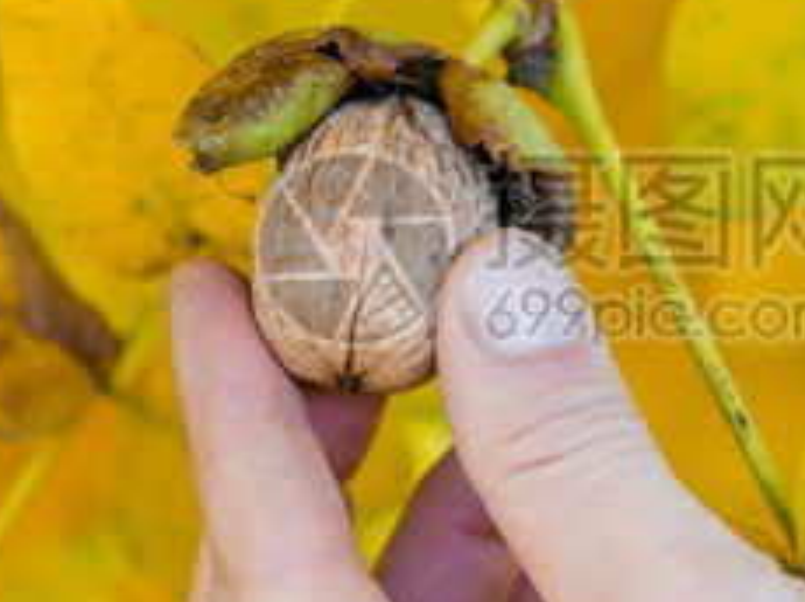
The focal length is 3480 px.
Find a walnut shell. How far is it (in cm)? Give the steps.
Location: (365, 243)
Endpoints: (320, 383), (414, 99)
Apparent size = sqrt((414 - 320)^2 + (383 - 99)^2) = 299 px
Actual size ≈ 3.9 cm
Distance from the camera = focal length * actual size / apparent size = 3480 * 3.9 / 299 = 45.4 cm
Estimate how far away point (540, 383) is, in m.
0.443
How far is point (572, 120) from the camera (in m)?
0.452
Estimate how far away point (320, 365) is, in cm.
46.1
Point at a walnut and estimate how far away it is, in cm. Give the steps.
Location: (372, 190)
Endpoints: (362, 33), (386, 390)
Apparent size = sqrt((386 - 362)^2 + (390 - 33)^2) = 358 px
Actual size ≈ 4.6 cm
Distance from the camera = focal length * actual size / apparent size = 3480 * 4.6 / 358 = 44.7 cm
